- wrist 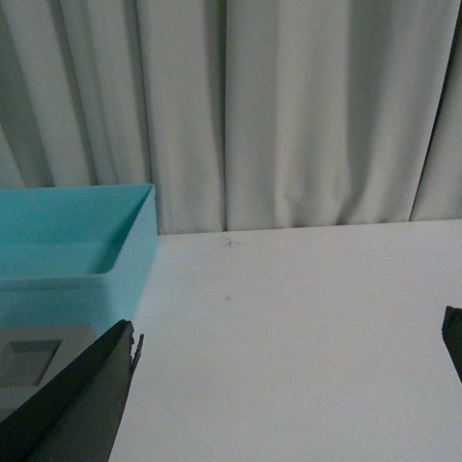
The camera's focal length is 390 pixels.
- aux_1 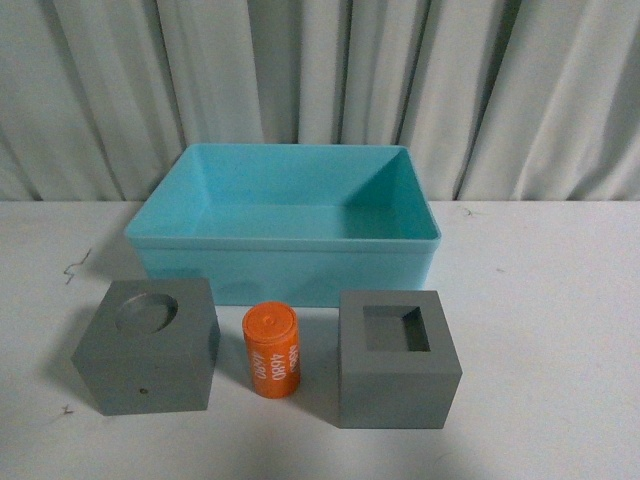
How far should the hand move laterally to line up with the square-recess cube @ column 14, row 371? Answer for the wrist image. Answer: Left 21.0cm.
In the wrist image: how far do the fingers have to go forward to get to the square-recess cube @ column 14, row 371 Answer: 15.7cm.
